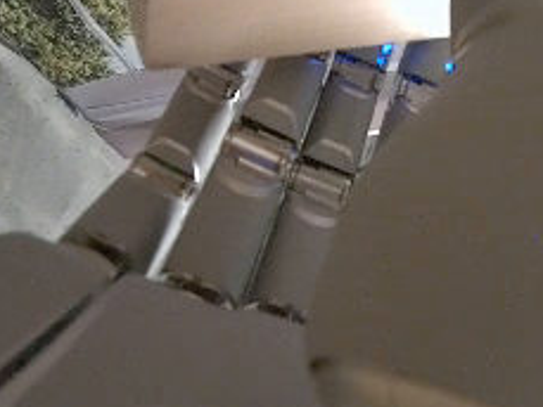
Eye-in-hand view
Prompt: what is distance of the spot at column 50, row 138 to the camera
Response: approx. 92.1 cm

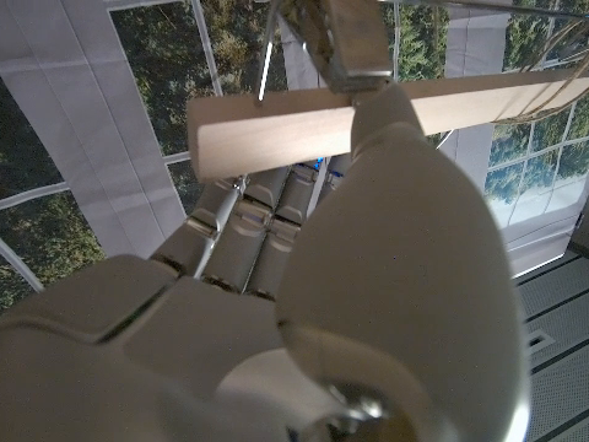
Prompt: what is distance of the spot at column 199, row 187 to the camera
Response: approx. 50.2 cm

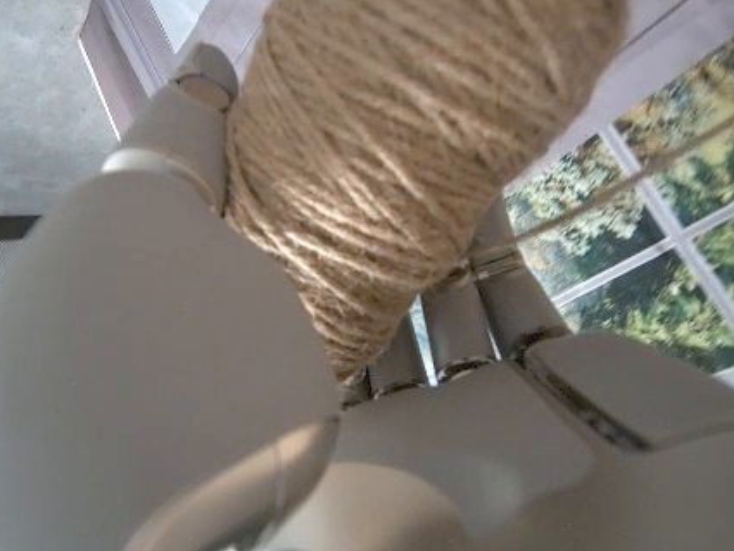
Prompt: what is distance of the spot at column 707, row 335 to the camera
Response: approx. 38.7 cm

